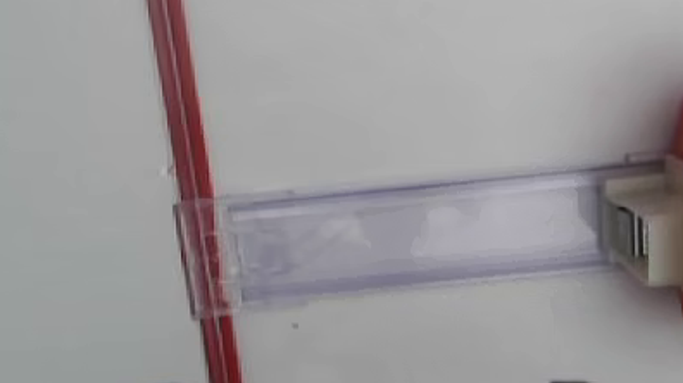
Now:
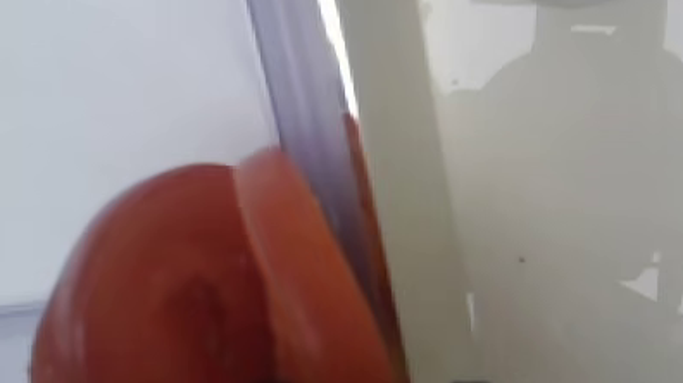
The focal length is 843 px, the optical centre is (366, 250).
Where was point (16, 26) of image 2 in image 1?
out of view
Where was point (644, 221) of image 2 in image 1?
out of view
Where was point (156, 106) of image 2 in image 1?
[635, 34]
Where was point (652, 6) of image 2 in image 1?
out of view
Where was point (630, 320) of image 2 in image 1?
out of view
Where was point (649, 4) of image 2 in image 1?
out of view
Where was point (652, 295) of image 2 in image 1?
out of view
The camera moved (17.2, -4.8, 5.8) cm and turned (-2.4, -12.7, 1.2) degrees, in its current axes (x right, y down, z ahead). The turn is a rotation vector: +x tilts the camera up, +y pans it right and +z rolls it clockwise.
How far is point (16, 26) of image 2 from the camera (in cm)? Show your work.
Match in image 1: out of view, so can't triangulate
Estimated depth ≈ 16.7 cm
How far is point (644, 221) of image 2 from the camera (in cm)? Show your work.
Match in image 1: out of view, so can't triangulate
Estimated depth ≈ 15.1 cm
